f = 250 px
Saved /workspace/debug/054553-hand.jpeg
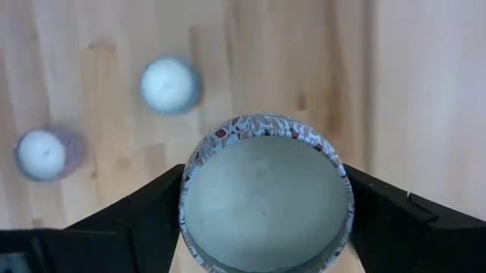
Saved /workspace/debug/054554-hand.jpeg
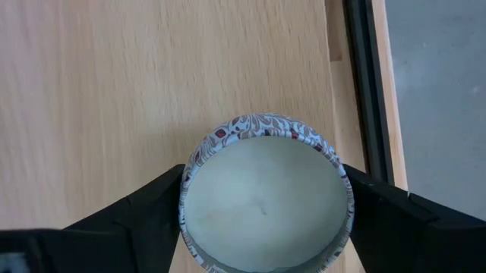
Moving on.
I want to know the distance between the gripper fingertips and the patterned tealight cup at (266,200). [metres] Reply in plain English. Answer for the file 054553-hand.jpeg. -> Around 0.021 metres to the patterned tealight cup at (266,200).
